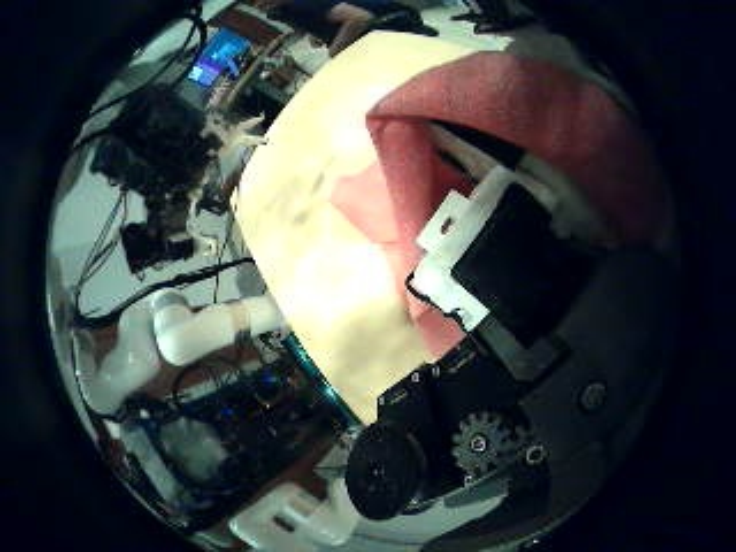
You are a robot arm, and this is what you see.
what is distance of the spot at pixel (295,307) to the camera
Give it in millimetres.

365

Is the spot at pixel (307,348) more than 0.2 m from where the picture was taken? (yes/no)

Yes

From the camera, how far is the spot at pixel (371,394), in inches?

11.7

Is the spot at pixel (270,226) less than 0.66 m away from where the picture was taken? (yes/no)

Yes

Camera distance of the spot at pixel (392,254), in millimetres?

241

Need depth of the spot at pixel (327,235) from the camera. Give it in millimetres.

310

